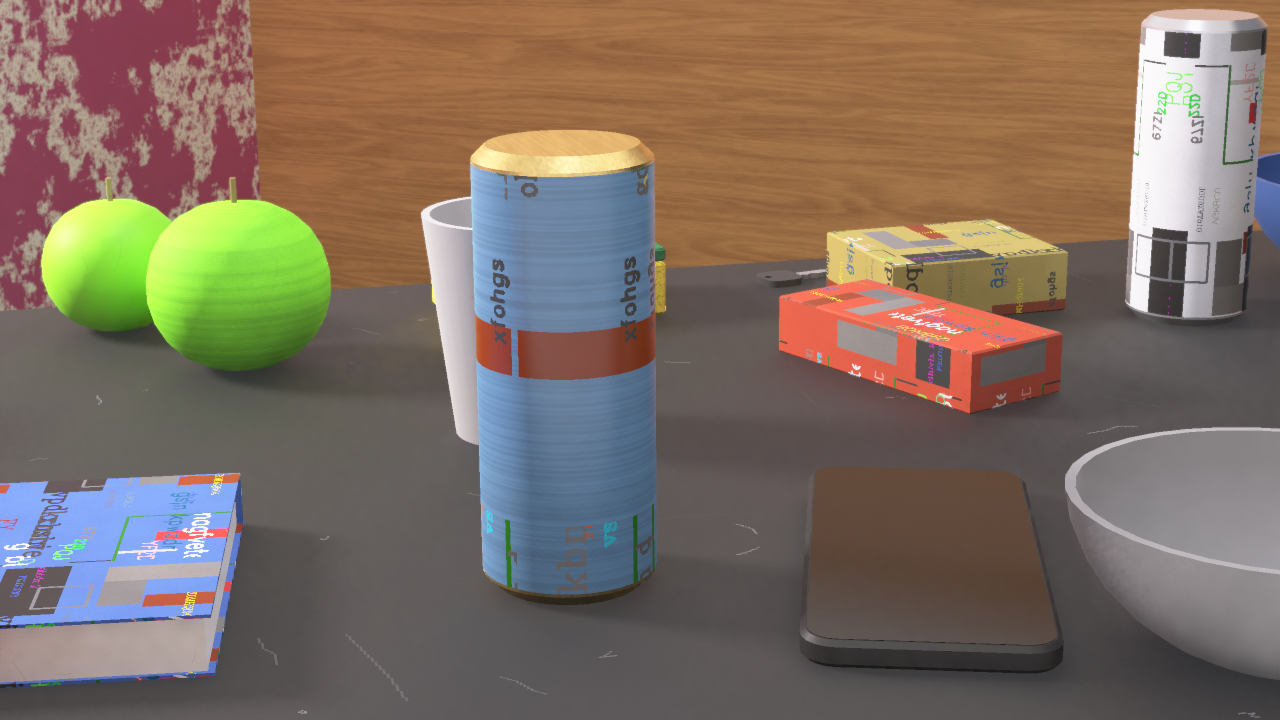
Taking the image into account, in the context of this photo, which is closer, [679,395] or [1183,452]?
[1183,452]

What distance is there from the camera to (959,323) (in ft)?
2.680

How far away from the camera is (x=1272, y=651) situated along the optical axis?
52.5cm

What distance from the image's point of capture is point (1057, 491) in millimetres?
698

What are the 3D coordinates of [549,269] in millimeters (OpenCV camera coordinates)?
(-25, -25, 573)

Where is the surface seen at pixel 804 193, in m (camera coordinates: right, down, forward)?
(0.346, -0.350, 4.307)

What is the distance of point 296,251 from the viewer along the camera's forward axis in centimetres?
82.5

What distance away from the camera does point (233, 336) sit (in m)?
0.816

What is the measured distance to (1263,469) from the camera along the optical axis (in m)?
0.620

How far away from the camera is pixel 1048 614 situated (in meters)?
0.575

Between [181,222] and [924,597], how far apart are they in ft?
1.247

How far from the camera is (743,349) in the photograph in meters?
0.874

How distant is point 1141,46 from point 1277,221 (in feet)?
0.424

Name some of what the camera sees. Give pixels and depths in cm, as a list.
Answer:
- can (566, 363): 58.1 cm
- box (921, 345): 79.7 cm

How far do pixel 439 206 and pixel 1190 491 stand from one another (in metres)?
0.294

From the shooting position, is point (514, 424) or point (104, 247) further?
point (104, 247)

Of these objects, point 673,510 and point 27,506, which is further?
point 673,510

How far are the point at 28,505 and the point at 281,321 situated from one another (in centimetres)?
19.8
